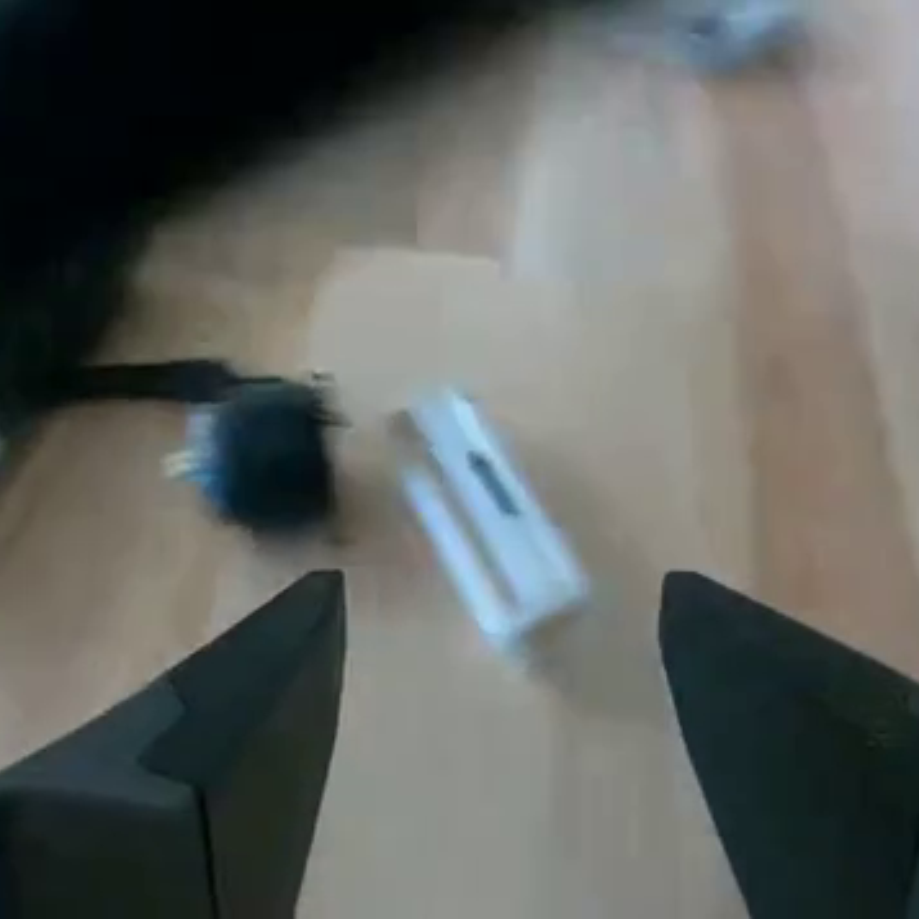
would 6 in of forward travel leave the gripper short of the small battery holder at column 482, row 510
(yes/no) Answer: No
Is the small battery holder within 1.1 in of the gripper's line of approach? (yes/no) Answer: Yes
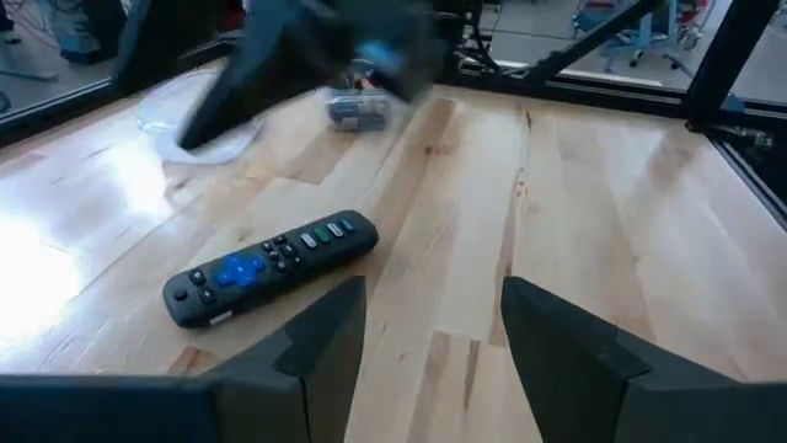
would 10 in of forward travel leave the gripper short of the remote
(yes/no) Answer: No
Is the remote within 2 in of the gripper's line of approach? (yes/no) Answer: No
